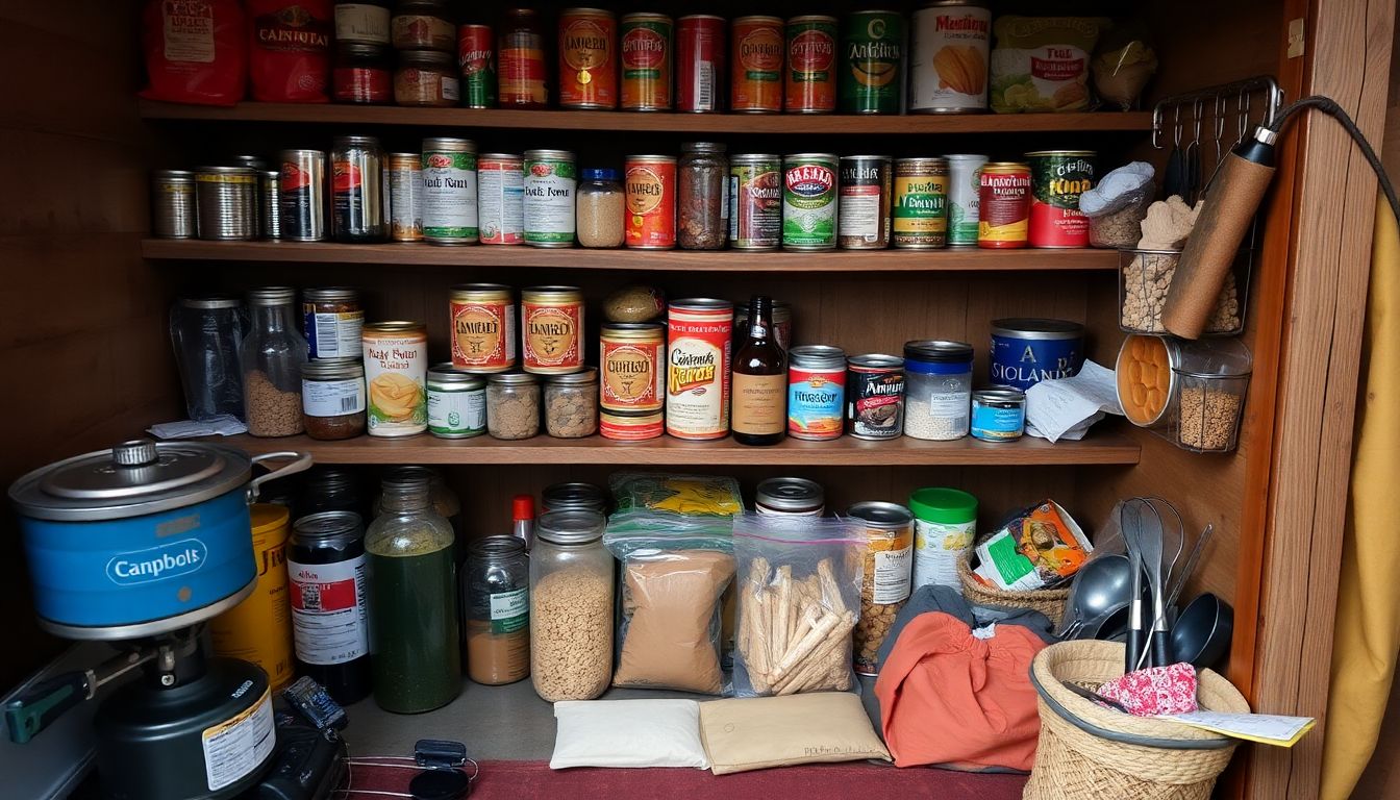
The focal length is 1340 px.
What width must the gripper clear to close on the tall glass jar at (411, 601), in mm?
80 millimeters
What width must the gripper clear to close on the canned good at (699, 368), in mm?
59 millimeters
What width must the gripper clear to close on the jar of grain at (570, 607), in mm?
79 millimeters
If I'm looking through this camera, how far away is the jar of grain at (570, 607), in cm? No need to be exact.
127 centimeters
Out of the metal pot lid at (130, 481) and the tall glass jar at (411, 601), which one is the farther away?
The tall glass jar
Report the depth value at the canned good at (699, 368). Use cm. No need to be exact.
129 centimeters
